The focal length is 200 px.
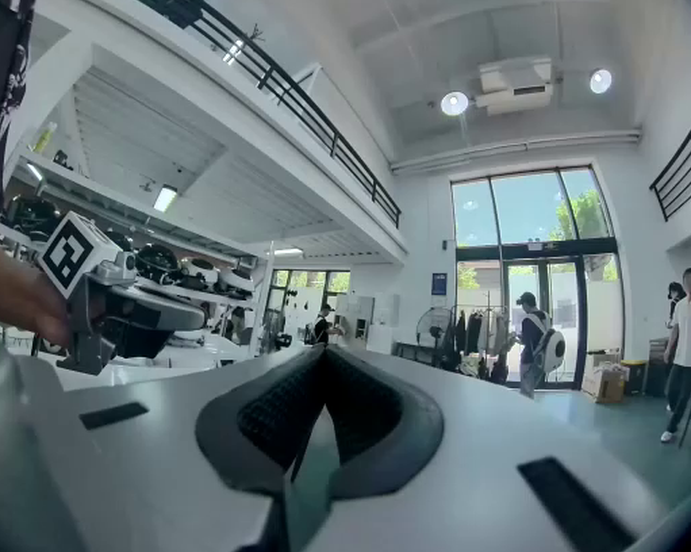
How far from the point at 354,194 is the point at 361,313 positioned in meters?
2.886

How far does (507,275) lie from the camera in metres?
3.845

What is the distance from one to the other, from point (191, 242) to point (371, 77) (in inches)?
185.77

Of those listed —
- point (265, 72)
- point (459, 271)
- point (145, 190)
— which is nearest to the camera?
point (265, 72)

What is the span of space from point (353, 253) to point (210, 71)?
4857 millimetres

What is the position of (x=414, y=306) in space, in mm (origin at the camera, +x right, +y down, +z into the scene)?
(1511, 682, 4437)

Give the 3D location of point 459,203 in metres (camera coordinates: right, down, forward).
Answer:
(2.859, -1.722, 4.570)

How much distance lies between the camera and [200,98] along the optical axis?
3.152ft

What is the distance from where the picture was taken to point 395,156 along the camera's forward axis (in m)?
4.915

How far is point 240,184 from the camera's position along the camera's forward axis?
259.4 cm

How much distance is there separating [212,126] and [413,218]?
15.165 ft

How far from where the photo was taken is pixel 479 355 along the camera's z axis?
337.6 centimetres

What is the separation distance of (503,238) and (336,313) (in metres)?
4.237

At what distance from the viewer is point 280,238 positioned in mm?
4274

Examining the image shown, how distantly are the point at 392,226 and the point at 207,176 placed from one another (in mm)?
3237

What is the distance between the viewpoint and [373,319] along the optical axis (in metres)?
4.581

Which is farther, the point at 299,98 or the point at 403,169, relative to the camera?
the point at 403,169

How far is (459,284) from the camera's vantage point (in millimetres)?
4307

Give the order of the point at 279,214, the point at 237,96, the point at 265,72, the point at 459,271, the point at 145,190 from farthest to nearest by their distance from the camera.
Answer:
the point at 459,271 → the point at 279,214 → the point at 145,190 → the point at 265,72 → the point at 237,96

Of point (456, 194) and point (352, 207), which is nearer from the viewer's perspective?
point (352, 207)

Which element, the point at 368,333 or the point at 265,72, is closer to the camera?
the point at 265,72

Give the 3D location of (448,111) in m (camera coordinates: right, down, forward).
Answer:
(2.234, -3.318, 3.230)

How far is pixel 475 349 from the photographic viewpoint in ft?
11.424
